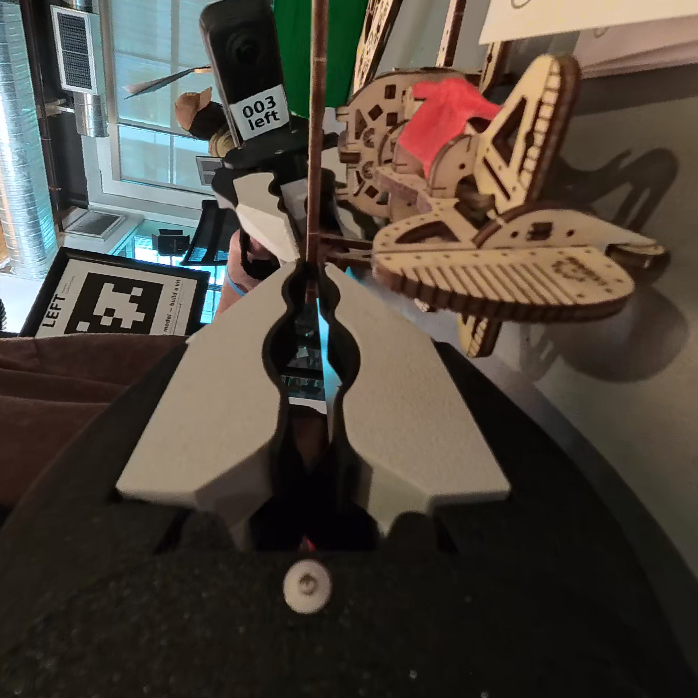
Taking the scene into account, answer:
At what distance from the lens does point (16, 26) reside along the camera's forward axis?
2.486 metres

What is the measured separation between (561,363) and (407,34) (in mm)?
262

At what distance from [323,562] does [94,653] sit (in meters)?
0.027

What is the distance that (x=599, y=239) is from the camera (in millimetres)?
75

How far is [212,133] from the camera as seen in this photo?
263.9cm

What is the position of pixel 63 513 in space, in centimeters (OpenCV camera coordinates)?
(-4.4, 2.5, 6.1)

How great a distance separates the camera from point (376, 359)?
9.2cm

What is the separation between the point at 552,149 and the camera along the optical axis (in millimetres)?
67

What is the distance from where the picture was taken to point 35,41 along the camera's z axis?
325.1 cm

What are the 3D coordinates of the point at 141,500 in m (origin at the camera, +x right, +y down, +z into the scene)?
(-0.033, 0.023, 0.064)

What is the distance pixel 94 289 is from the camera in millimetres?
769

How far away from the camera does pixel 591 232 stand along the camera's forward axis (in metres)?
0.075

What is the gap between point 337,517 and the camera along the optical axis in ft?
0.782

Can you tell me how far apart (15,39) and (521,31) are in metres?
4.064

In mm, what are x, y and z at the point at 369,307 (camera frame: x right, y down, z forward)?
(5, -12, 109)
